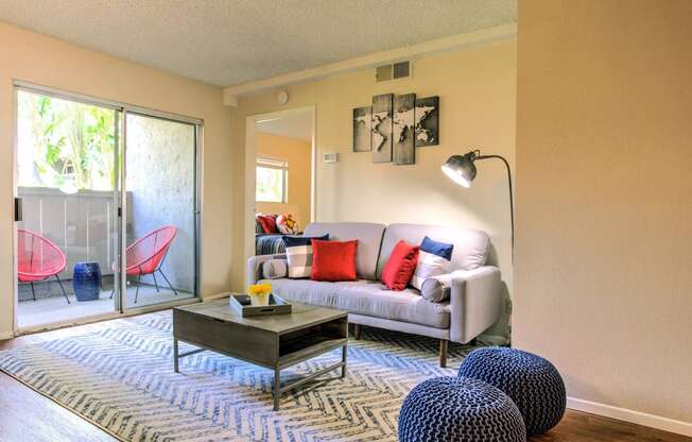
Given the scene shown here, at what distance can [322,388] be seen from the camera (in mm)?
2508

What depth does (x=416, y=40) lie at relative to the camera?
3.65 metres

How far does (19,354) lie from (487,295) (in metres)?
3.34

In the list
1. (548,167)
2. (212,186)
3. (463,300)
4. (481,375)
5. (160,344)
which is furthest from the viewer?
(212,186)

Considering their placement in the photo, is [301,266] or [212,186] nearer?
[301,266]

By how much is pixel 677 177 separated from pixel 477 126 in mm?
1744

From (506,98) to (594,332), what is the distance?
6.53ft

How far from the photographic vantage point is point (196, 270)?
494 centimetres

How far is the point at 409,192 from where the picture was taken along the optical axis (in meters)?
3.94

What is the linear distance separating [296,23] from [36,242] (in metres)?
2.94

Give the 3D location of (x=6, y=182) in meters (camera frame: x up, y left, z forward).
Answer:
(0.31, 2.72, 3.43)

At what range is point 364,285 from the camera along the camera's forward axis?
344cm

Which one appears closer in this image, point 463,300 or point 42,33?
point 463,300

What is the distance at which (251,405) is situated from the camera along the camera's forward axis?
2266 mm

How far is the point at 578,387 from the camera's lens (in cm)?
223

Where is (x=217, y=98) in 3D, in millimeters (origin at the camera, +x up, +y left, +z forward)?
(1449, 1524, 5047)

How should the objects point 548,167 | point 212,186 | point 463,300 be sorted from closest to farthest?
point 548,167 < point 463,300 < point 212,186

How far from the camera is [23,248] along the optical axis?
3.66 meters

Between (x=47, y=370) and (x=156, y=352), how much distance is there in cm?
65

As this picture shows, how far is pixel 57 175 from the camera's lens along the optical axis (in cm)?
385

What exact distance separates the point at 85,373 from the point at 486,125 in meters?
3.39

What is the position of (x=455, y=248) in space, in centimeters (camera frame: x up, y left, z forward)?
(-22, -87, 339)

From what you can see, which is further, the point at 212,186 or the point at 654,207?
the point at 212,186
